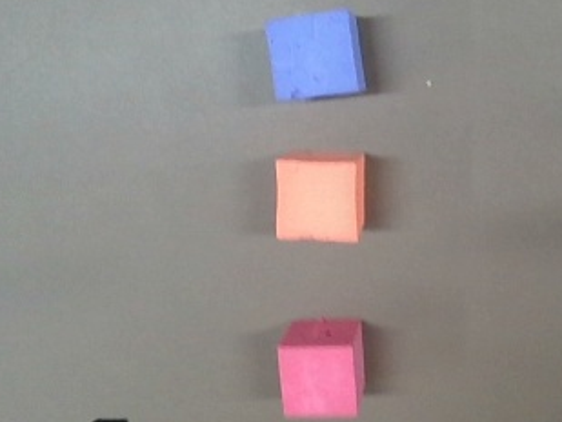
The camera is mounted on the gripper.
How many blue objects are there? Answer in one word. One
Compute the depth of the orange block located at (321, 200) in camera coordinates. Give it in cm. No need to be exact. 53 cm
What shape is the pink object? The pink object is a cube.
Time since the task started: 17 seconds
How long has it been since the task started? It has been 17 seconds since the task started.
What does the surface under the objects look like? It is a plain, dull grey surface.
